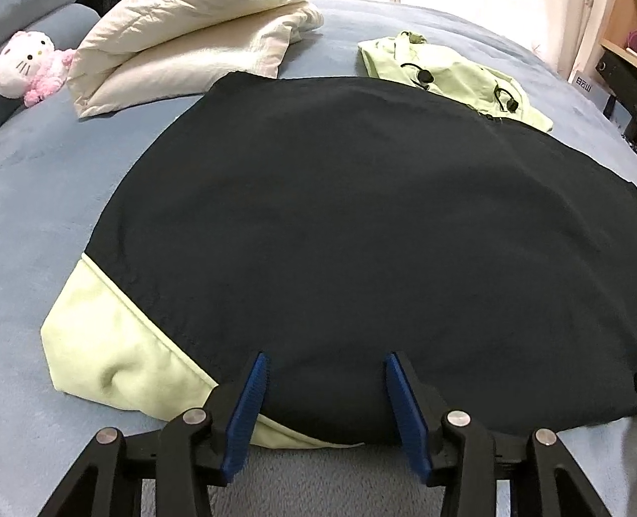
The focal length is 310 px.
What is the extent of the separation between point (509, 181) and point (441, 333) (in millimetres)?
141

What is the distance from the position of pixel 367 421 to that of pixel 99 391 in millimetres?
110

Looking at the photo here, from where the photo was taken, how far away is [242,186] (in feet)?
0.545

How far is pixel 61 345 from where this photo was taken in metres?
0.100

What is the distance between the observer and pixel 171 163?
0.580 feet

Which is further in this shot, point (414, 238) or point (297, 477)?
point (414, 238)

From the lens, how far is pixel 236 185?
0.544 feet

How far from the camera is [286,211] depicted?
15.6 centimetres

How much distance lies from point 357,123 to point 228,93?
12.0 centimetres

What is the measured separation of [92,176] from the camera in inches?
7.84

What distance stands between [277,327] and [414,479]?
8.3 centimetres

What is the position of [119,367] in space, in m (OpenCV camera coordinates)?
(-0.083, 0.043, 0.102)

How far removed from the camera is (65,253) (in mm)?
149

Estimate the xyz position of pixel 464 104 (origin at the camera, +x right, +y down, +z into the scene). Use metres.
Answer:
(0.143, -0.155, 0.253)

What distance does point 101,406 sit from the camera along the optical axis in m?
0.100

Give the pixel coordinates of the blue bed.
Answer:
(14, 254)

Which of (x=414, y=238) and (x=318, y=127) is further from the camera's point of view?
(x=318, y=127)

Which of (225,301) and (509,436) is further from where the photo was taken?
(225,301)
